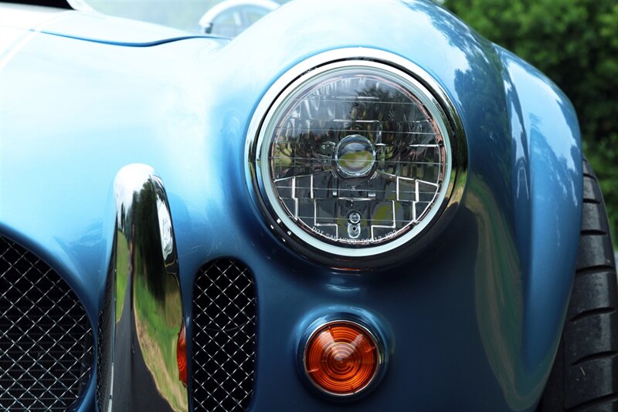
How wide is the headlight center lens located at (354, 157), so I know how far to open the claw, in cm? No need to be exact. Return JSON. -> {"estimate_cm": 4}
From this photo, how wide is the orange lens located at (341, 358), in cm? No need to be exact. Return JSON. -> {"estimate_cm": 7}
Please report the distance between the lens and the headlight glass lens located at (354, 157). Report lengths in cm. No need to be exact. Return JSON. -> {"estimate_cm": 108}
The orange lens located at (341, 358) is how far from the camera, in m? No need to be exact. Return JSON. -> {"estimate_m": 1.09}
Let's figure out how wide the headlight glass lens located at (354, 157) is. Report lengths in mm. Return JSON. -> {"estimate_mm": 173}
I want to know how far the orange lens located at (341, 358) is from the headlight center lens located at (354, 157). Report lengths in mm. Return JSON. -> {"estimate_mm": 182}
